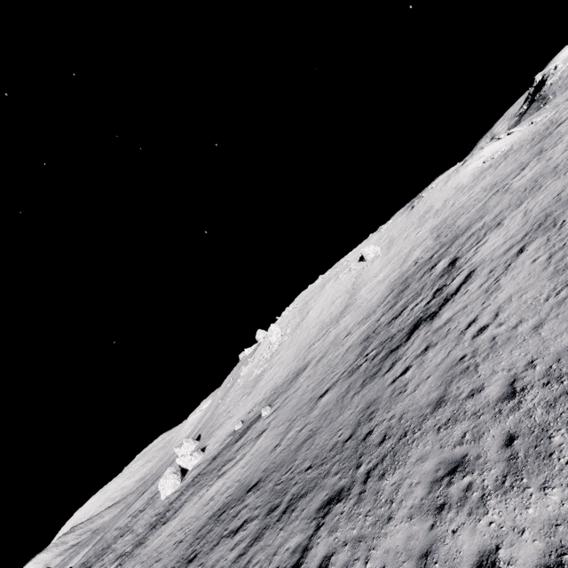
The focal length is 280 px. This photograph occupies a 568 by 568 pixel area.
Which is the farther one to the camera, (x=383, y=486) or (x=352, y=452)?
(x=352, y=452)

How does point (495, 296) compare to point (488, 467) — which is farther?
point (495, 296)

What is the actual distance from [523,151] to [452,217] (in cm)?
1124

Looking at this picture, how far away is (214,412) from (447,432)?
63.5m

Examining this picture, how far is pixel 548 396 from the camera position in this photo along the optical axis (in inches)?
234

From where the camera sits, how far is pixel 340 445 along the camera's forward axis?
36.6 feet

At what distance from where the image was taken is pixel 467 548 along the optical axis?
4.79 meters

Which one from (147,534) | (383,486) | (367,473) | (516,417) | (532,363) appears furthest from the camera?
(147,534)

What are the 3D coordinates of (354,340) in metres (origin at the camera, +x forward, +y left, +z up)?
(24.03, -5.97, -4.77)

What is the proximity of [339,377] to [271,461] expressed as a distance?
6467 mm

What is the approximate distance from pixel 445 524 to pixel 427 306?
502 inches

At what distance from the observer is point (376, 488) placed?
761 centimetres

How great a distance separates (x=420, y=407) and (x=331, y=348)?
1996 centimetres

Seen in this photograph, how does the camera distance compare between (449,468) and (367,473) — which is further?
(367,473)

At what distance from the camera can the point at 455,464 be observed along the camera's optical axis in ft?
20.7

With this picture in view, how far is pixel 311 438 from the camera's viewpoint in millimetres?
13945

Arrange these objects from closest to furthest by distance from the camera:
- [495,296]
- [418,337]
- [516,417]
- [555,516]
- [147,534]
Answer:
1. [555,516]
2. [516,417]
3. [495,296]
4. [418,337]
5. [147,534]

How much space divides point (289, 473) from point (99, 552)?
39402 millimetres

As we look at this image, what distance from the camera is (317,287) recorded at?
204 ft

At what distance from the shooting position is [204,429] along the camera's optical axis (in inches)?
2087

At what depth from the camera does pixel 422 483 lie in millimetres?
6605

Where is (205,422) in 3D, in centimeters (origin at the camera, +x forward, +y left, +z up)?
(6456, 1786, -3158)

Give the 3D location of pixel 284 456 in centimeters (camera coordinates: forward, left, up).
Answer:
(1490, -2, -906)
